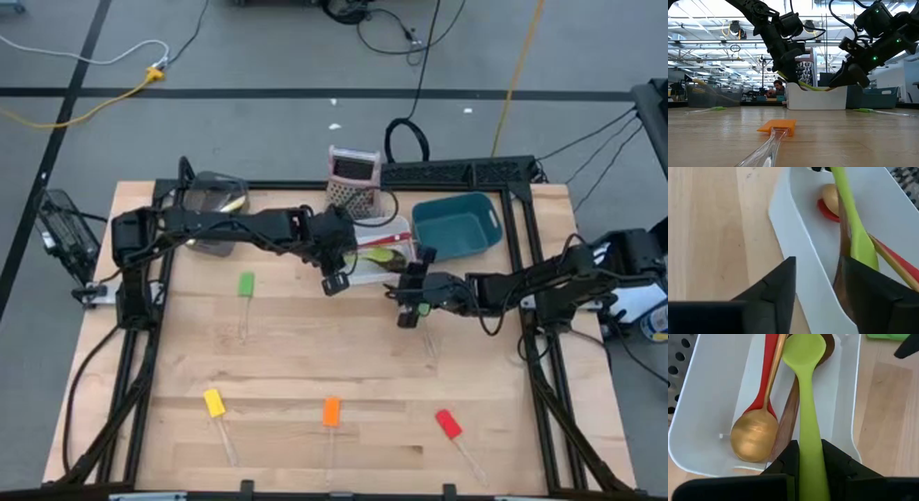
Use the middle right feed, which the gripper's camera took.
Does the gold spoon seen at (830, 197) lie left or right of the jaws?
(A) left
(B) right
(B)

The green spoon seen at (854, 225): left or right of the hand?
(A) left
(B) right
(B)

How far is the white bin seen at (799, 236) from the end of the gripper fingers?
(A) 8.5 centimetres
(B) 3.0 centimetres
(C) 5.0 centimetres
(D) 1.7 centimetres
(C)

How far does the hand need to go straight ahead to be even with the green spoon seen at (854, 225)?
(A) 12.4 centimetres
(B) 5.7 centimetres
(B)

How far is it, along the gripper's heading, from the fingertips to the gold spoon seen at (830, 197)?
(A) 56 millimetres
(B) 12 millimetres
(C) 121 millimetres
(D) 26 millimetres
(C)

